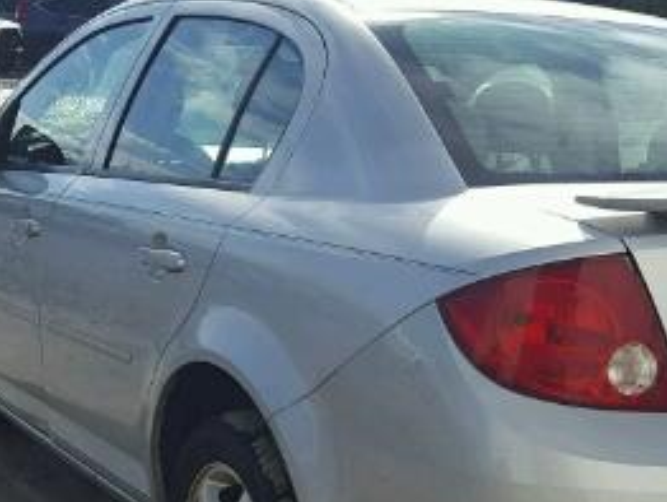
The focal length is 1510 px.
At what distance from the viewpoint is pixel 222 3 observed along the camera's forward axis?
4.07 metres

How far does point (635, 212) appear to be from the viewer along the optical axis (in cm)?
271

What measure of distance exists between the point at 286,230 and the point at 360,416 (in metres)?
0.56

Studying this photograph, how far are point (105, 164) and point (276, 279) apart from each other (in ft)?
4.09

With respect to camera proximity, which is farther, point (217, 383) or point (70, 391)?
point (70, 391)

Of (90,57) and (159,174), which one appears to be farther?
(90,57)

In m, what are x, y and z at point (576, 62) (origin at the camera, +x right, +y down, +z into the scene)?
(0.58, -0.45, 3.58)

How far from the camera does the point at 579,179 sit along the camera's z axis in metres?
3.12

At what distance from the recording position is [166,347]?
3.52m

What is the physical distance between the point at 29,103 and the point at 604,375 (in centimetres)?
298

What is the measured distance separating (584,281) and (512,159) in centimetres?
57

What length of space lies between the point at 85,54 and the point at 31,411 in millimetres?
1124

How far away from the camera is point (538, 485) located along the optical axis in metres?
2.53

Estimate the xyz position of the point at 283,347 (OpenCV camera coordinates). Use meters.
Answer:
(-0.10, 0.20, 3.05)

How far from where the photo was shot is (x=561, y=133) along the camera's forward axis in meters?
3.30

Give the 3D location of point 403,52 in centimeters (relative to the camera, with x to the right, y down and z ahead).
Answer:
(16, -44, 339)

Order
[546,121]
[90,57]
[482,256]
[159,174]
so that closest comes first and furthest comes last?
[482,256] < [546,121] < [159,174] < [90,57]

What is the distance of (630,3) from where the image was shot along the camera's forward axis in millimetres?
52052

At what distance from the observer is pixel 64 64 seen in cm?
495

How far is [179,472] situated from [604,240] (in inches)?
49.7

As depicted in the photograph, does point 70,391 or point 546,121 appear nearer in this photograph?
point 546,121

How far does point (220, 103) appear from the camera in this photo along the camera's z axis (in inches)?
150

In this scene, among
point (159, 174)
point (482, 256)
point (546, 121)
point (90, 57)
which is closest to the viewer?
point (482, 256)
